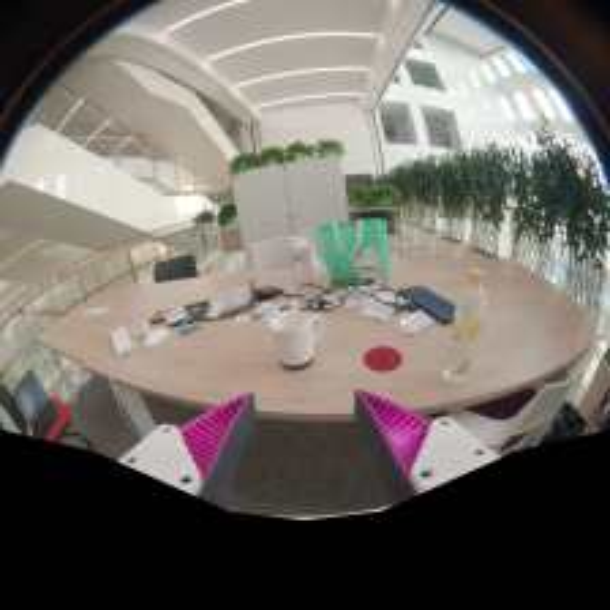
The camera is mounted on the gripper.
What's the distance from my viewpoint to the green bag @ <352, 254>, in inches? 34.9 inches
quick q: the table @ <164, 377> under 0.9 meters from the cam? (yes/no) Yes
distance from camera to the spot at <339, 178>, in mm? 2881 millimeters
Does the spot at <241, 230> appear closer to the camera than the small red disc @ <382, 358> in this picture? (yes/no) No
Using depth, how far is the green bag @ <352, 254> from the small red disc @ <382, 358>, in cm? 49.5 centimeters
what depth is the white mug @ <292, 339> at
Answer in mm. 467 millimeters
